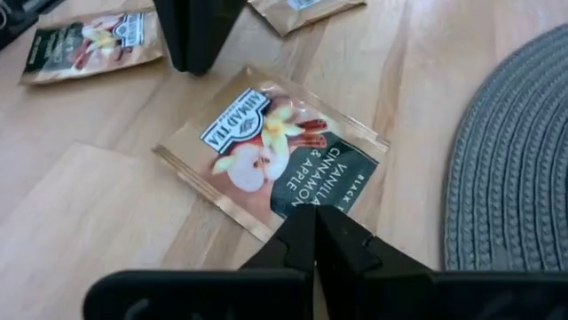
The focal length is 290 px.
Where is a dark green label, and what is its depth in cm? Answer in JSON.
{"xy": [324, 178], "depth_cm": 11.5}
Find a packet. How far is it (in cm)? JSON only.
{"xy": [269, 151], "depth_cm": 12.2}
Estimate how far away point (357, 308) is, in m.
0.061
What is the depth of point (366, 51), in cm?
15.4
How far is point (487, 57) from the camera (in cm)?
14.9
